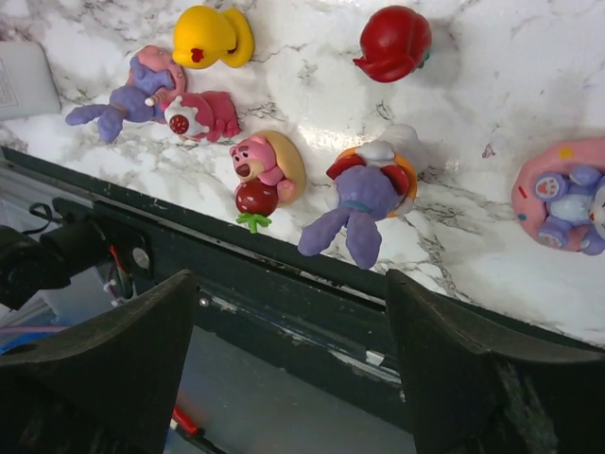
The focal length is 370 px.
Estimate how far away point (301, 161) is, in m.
0.29
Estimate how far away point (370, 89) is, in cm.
24.1
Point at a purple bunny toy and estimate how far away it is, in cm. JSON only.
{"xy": [127, 104], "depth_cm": 29.1}
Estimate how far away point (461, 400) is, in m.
0.07
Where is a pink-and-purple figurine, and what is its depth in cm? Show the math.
Position in the image: (560, 184)
Edges: (558, 145), (558, 248)
Size in pixels = 248 − 145 = 103 px
Physical size ≈ 5.3 cm
Depth = focal length × physical size ÷ size in pixels = 370 × 5.3 ÷ 103 = 19.0 cm
